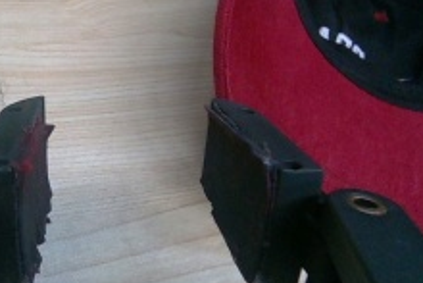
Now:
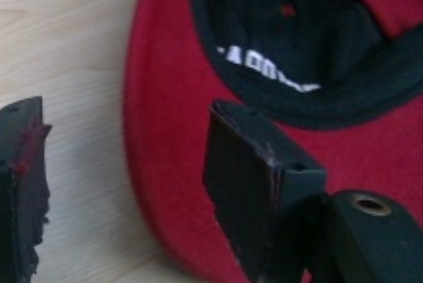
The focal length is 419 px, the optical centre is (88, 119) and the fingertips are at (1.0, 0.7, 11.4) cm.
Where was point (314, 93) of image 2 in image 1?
[408, 82]
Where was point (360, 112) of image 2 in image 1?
out of view
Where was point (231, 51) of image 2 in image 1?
[323, 30]
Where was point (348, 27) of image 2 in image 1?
out of view
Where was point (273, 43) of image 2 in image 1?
[364, 40]
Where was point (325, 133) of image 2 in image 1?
[419, 115]
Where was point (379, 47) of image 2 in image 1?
out of view
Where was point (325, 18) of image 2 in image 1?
out of view
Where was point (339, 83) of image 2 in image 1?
out of view
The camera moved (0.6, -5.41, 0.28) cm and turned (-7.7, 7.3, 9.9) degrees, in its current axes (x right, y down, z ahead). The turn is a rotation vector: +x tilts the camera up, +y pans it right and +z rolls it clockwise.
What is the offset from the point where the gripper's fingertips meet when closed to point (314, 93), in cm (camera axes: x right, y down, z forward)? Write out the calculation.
Match in image 1: (408, 82)
Lens distortion: small
Corrected for the turn = (408, 82) rotated by (7.7, -7.3, -9.9) degrees = (323, -18)
Disparity in y = -18 - 93 = -111 px
Pixels from centre = -18 - 119 = -137 px
Depth = (focal length · move down - pixels from centre · move ahead) / disparity = (419 · (-5.41) - (-137) · 0.28) / (-111) = (-2266.79 - (-38.36)) / (-111) = -2228.43 / (-111) = 20.1 cm
Right of the camera = (x - centre x) · depth / focal length = (314 - 88) · 20.1 / 419 = 10.8 cm
Down from the camera = (y - centre y) · depth / focal length = (93 - 119) · 20.1 / 419 = -1.2 cm
From the fingertips = (right, down, depth) - fingertips = (10.8, -1.2, 20.1) - (1.0, 0.7, 11.4) = (9.8, -1.9, 8.7) cm
Between the fingers? no
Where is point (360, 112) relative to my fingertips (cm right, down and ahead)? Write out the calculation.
Match in image 1: out of view, so can't triangulate
Depth by eye ≈ 20.1 cm
Right of the camera ≈ 13.2 cm
Down from the camera ≈ -0.4 cm
From the fingertips = (right, down, depth) - fingertips = (13.2, -0.4, 20.1) - (1.0, 0.7, 11.4) = (12.2, -1.1, 8.7) cm
Between the fingers? no
